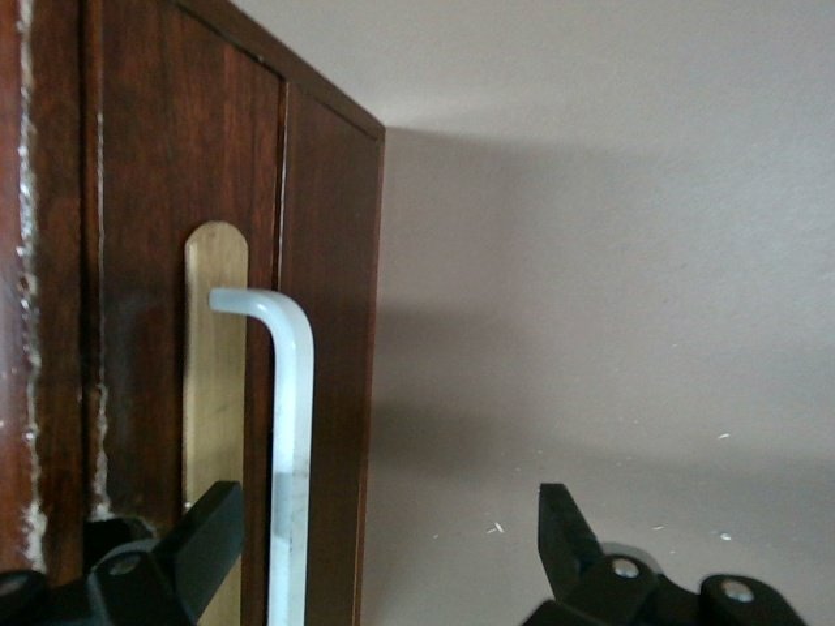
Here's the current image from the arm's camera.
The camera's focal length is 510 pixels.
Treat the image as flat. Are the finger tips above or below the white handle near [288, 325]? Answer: below
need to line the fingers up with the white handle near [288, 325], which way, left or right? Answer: left
